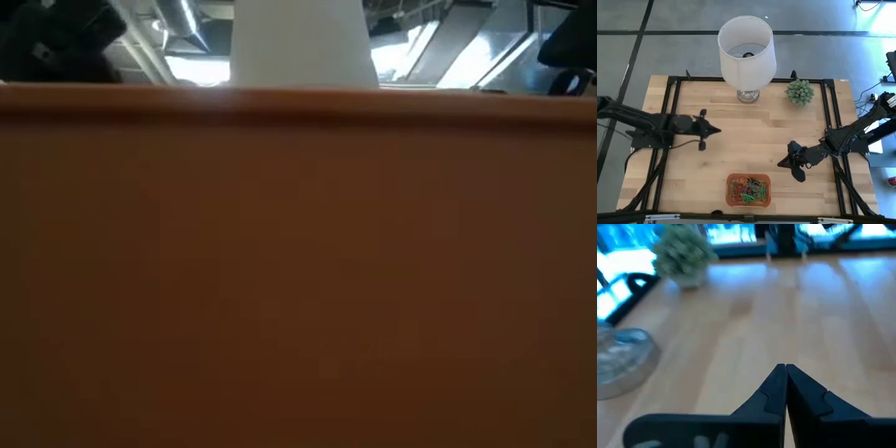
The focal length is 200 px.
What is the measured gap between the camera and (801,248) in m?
0.593

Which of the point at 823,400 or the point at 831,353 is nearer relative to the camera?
the point at 823,400

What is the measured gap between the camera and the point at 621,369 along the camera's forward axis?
303 mm

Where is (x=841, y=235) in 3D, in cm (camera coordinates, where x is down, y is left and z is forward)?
(-29.5, -27.7, 56.9)

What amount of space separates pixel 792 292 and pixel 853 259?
248 mm

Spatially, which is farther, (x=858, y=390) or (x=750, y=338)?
(x=750, y=338)

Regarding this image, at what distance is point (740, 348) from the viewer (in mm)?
347

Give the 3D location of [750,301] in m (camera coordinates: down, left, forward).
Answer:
(-0.077, -0.010, 0.454)

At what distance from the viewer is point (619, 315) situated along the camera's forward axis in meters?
0.463

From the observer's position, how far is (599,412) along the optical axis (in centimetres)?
29.2

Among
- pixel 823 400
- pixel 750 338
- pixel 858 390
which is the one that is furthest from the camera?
pixel 750 338

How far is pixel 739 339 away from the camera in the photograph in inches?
14.38

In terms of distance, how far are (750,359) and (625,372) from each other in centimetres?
18.4

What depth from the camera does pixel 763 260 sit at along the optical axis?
0.616m

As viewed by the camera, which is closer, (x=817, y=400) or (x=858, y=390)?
(x=817, y=400)

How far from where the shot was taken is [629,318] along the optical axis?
466 mm

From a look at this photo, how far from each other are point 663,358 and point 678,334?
0.206 feet

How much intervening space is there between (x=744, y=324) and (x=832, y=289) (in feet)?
0.728

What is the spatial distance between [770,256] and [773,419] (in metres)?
0.641

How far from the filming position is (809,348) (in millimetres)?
326

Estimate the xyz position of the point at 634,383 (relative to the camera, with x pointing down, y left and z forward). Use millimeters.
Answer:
(72, 169, 315)

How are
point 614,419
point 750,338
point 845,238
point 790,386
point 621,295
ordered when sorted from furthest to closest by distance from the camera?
point 845,238
point 621,295
point 750,338
point 614,419
point 790,386

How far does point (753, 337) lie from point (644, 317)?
0.262 m
